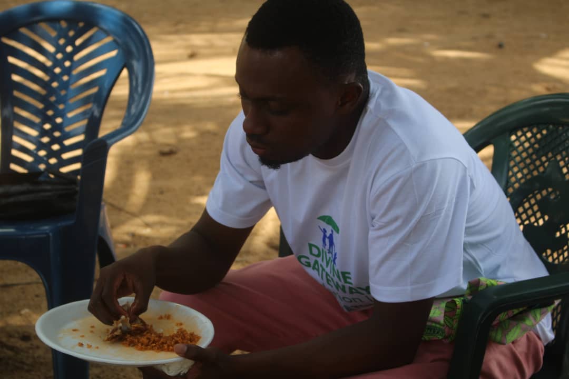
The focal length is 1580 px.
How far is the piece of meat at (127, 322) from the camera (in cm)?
233.1
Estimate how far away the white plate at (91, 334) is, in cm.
233.3
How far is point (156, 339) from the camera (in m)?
2.32
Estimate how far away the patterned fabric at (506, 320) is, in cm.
226.8
